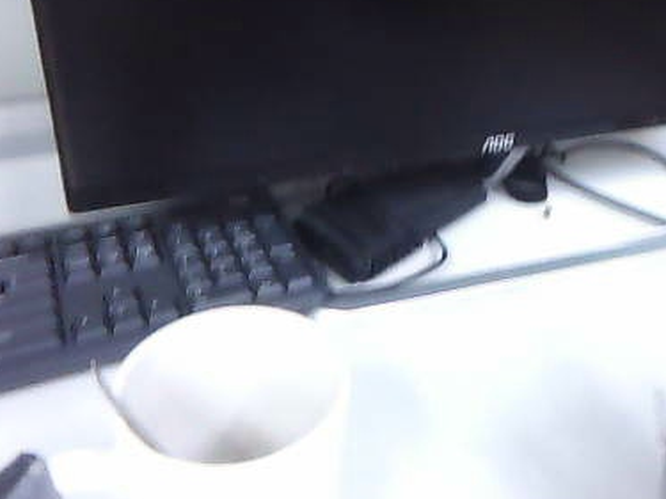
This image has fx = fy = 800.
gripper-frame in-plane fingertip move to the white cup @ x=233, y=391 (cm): left 7.6, then down 17.9
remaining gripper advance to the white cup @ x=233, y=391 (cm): 18.5
